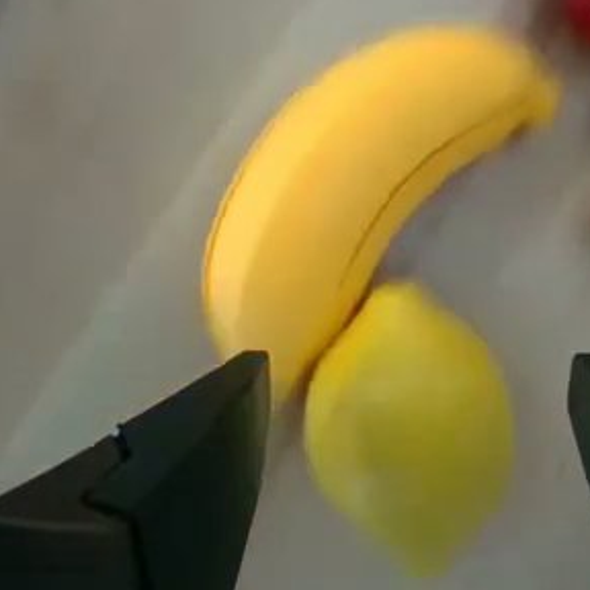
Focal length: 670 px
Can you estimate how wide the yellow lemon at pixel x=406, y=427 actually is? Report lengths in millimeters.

About 50 millimeters.

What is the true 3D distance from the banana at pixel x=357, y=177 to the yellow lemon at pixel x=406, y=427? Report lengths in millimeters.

Looks like 50 millimeters.

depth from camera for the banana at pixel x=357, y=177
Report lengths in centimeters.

Estimated at 13.1 centimeters.

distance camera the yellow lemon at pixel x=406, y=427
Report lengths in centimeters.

Roughly 12.9 centimeters.

